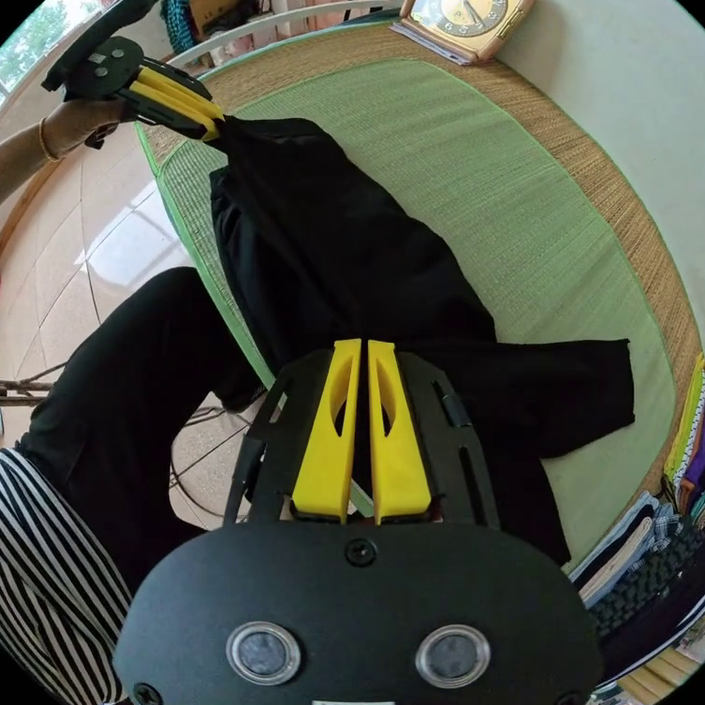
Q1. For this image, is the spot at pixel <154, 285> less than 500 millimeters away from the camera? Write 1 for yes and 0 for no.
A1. 1

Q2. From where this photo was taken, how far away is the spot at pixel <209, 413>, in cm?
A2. 78.2 centimeters

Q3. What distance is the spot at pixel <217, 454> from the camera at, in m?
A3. 0.774 meters

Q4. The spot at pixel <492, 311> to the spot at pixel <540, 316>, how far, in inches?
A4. 3.2 inches

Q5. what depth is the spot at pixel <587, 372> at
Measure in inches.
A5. 11.5 inches

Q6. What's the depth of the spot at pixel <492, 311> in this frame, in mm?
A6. 308 millimeters

